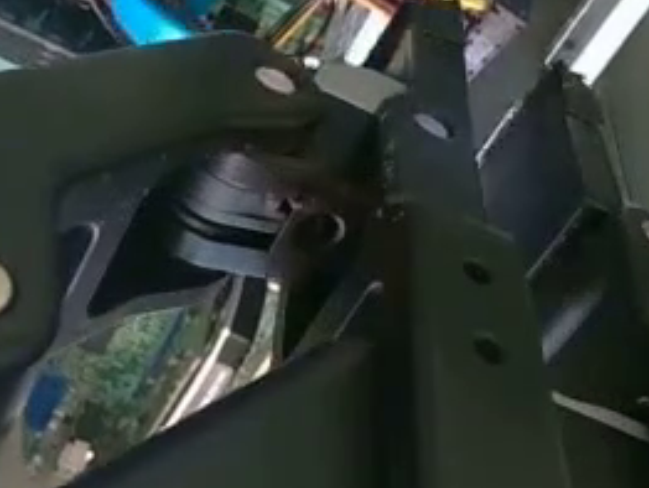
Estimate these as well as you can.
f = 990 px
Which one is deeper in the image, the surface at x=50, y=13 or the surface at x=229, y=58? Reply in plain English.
Looks like the surface at x=50, y=13.
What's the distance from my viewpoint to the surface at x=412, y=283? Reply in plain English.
8.6 centimetres or so.
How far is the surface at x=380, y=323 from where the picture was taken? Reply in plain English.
The depth is 8.9 centimetres.
